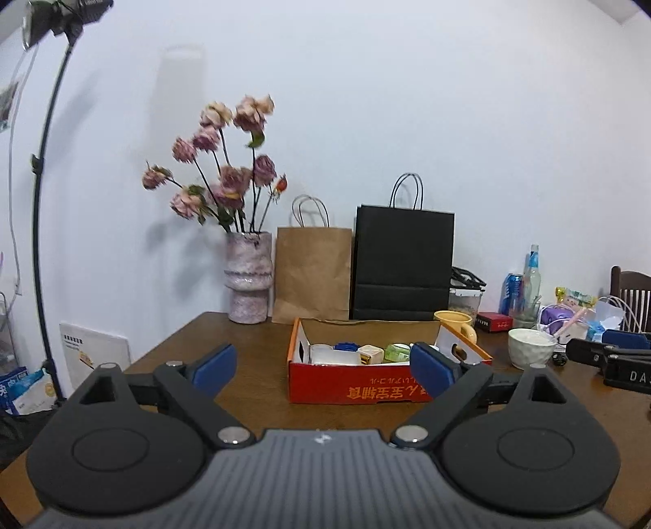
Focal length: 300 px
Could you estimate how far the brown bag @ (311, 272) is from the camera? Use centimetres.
80.9 cm
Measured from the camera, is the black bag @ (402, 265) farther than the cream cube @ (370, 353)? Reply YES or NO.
YES
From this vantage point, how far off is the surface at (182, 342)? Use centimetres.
61.3 cm
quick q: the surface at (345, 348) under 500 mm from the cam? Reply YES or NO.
NO
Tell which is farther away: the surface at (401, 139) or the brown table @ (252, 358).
The surface at (401, 139)
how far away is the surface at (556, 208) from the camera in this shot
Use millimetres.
816 mm
